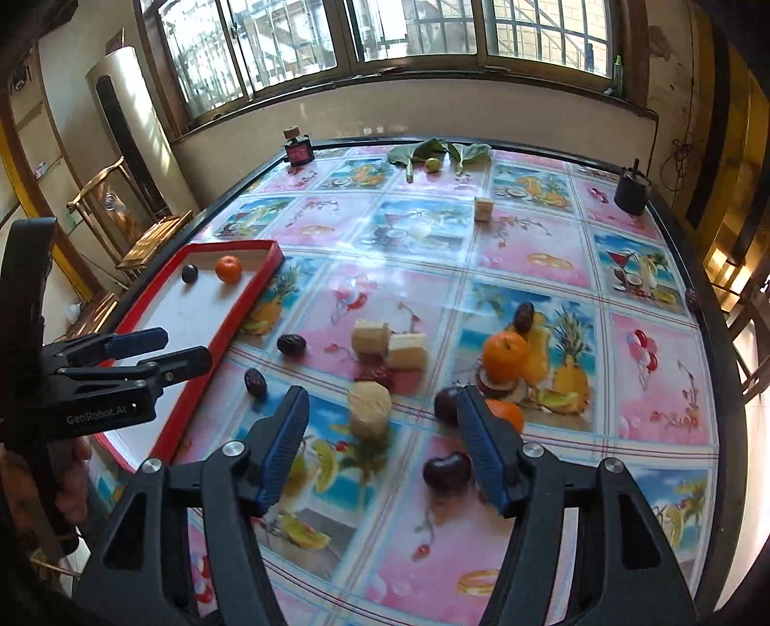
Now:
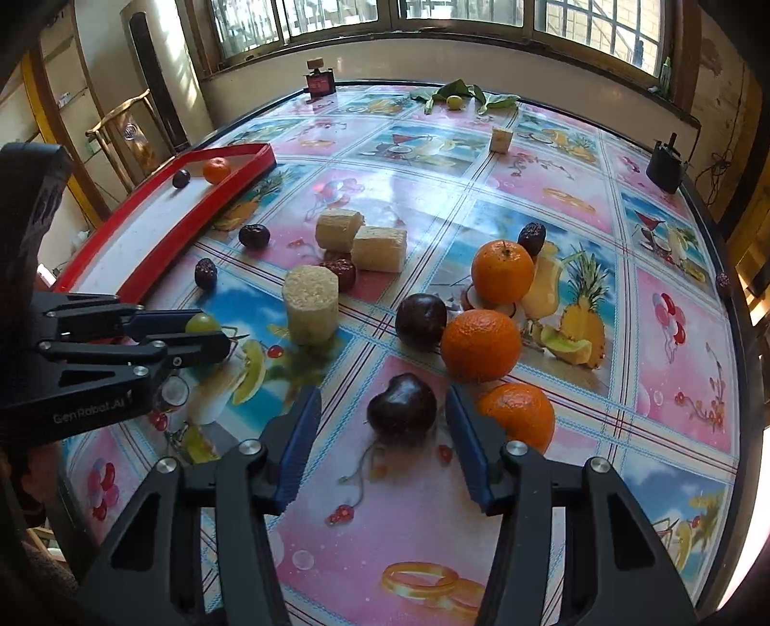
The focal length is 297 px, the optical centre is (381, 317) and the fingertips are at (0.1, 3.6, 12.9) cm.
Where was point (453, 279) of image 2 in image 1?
[467, 365]
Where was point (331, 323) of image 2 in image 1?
[385, 421]
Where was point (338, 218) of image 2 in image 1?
[369, 331]
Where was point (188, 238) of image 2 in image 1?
[225, 346]
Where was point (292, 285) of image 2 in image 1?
[356, 402]
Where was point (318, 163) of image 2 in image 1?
[326, 257]
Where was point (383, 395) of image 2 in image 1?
[431, 462]
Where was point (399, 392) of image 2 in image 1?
[449, 465]
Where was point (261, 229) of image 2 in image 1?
[299, 340]
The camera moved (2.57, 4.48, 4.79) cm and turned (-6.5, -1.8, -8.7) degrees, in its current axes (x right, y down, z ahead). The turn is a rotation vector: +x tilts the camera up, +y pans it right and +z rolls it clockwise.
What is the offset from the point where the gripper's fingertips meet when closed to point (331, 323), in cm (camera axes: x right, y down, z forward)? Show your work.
Same point in image 1: (385, 421)
Lens distortion: too large to triangulate
Depth by eye ~ 14.6 cm
Right of the camera = (x - centre x) * depth / focal length = (331 - 381) * 14.6 / 297 = -2.5 cm
Down from the camera = (y - centre y) * depth / focal length = (323 - 317) * 14.6 / 297 = 0.3 cm
From the fingertips = (right, down, depth) - fingertips = (-2.5, 0.3, 14.6) - (0.1, 3.6, 12.9) = (-2.6, -3.3, 1.7) cm
Between the fingers? no
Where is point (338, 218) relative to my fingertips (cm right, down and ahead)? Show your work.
Same point in image 1: (369, 331)
Lens distortion: small
Without the rotation = (369, 331) rotated by (6.5, 1.8, 8.7) degrees = (379, 296)
Disparity in y = 296 - 218 = 78 px
Pixels from centre = 296 - 317 = -21 px
Depth = (focal length * move down - pixels from centre * move ahead) / disparity = (297 * 4.48 - (-21) * 4.79) / 78 = (1330.56 - (-100.59)) / 78 = 1431.15 / 78 = 18.3 cm
Right of the camera ~ -2.8 cm
Down from the camera ~ -6.4 cm
From the fingertips = (right, down, depth) - fingertips = (-2.8, -6.4, 18.3) - (0.1, 3.6, 12.9) = (-2.9, -10.0, 5.4) cm
Between the fingers? no
